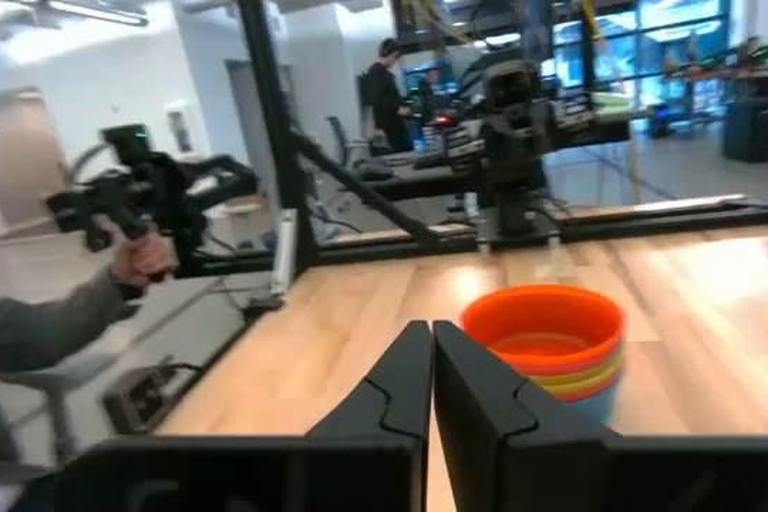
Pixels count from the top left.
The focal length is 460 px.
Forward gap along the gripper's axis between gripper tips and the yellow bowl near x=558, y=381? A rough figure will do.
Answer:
approximately 16 cm
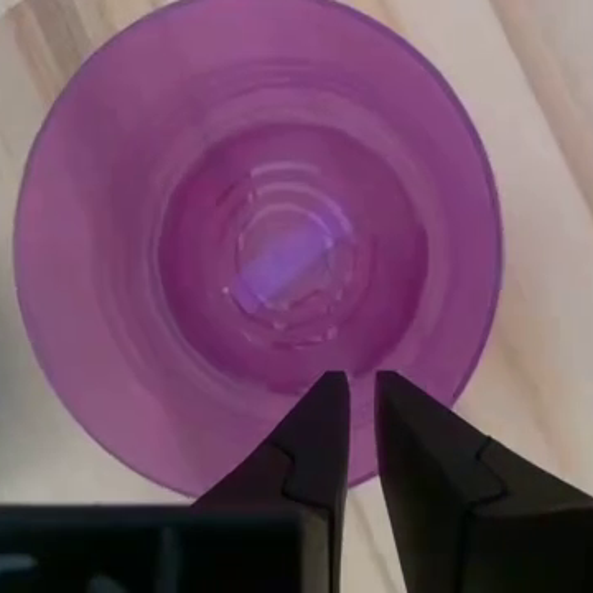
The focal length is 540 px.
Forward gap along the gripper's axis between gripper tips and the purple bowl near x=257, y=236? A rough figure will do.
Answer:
approximately 7 cm
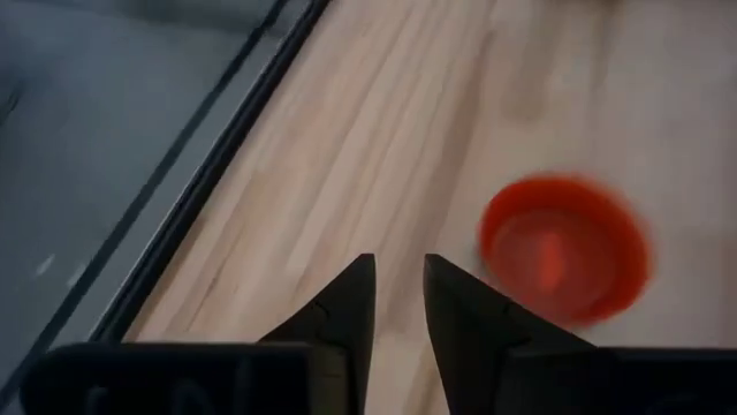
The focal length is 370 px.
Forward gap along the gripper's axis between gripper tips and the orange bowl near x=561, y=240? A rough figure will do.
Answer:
approximately 19 cm
